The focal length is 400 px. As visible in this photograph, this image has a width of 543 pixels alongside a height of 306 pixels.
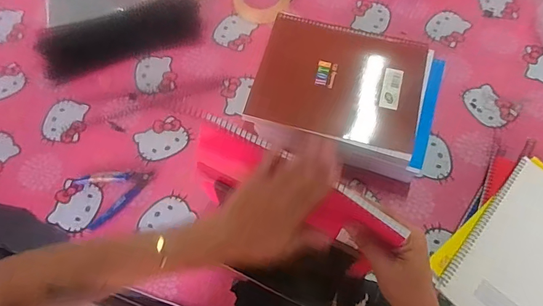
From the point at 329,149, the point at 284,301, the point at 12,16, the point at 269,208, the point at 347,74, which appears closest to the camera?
the point at 329,149

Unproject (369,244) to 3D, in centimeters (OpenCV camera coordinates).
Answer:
(10.5, 9.8, 43.2)

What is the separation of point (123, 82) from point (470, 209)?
612 millimetres

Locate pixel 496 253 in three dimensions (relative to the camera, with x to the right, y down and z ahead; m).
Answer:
(0.312, 0.140, 0.556)

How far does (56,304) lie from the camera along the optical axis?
1.264 ft

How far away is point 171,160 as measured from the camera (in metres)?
0.658

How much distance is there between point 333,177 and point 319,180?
1.5 cm

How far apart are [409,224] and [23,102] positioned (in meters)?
0.683

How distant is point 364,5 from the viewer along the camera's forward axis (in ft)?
2.574

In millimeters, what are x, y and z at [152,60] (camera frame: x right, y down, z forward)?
(-220, -170, 744)

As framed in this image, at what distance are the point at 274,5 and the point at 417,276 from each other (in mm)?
575

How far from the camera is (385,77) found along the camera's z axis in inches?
24.41

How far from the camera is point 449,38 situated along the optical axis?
754mm

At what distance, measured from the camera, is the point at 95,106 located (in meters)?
0.701

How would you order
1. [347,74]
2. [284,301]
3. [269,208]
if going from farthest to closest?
[347,74] → [284,301] → [269,208]

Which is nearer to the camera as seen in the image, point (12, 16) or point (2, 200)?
point (2, 200)

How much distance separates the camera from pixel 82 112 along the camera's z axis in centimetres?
69.7

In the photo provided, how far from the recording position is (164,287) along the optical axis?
57.8 cm

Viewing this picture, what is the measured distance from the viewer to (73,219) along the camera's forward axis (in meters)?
0.621

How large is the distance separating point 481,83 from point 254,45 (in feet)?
1.357

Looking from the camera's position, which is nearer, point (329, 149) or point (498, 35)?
point (329, 149)

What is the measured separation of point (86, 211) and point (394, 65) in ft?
1.743

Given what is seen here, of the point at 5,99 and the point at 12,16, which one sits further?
the point at 12,16
